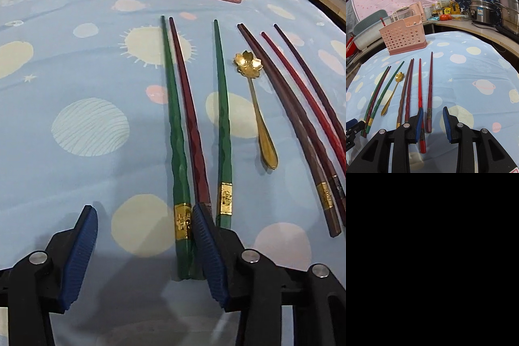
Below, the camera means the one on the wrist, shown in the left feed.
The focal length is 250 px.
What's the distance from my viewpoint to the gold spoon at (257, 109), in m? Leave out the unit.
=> 0.186
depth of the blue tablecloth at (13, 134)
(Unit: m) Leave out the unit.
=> 0.135
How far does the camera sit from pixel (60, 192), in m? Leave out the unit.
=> 0.127
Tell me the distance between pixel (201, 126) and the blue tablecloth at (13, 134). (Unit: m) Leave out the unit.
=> 0.126
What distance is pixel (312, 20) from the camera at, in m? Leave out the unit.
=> 0.327
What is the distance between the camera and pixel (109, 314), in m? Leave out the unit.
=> 0.105
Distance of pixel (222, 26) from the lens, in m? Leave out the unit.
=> 0.241
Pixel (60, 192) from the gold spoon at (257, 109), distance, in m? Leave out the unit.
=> 0.155
